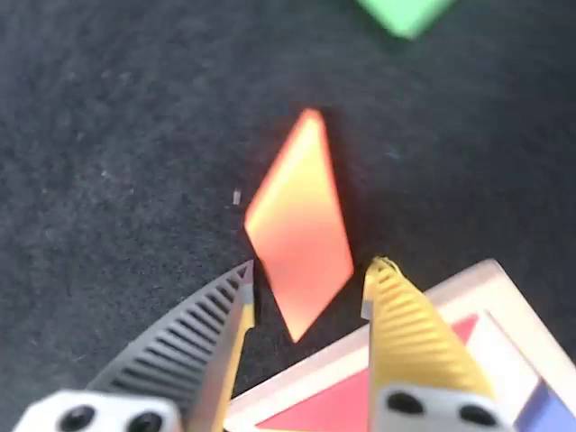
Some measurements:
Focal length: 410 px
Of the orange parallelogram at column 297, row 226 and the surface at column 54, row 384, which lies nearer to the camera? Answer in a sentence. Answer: Comparing the orange parallelogram at column 297, row 226 and the surface at column 54, row 384, the smaller distance from the camera belongs to the orange parallelogram at column 297, row 226.
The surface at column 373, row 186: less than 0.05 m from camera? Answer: no
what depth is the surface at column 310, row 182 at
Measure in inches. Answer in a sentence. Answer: Looking through the camera, the surface at column 310, row 182 is about 4 in away.
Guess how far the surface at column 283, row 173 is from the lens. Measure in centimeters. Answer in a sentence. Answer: Seen from the camera, the surface at column 283, row 173 lies at a depth of 10 cm.
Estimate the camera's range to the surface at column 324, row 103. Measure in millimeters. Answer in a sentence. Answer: The surface at column 324, row 103 has a depth from the camera of 97 mm.
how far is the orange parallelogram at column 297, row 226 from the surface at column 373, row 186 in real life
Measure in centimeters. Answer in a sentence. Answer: Taking depth into account, the surface at column 373, row 186 and the orange parallelogram at column 297, row 226 are 2 cm apart.
